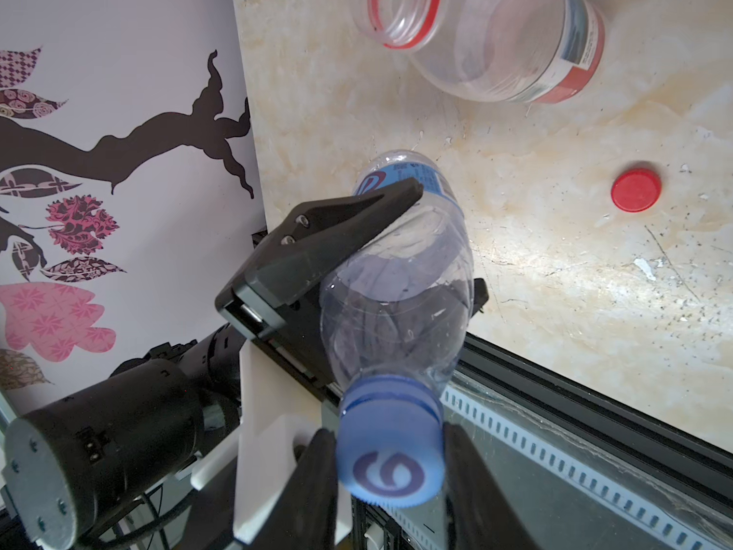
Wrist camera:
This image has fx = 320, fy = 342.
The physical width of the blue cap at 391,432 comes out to one inch.
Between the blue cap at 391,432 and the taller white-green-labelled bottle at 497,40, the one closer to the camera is the blue cap.
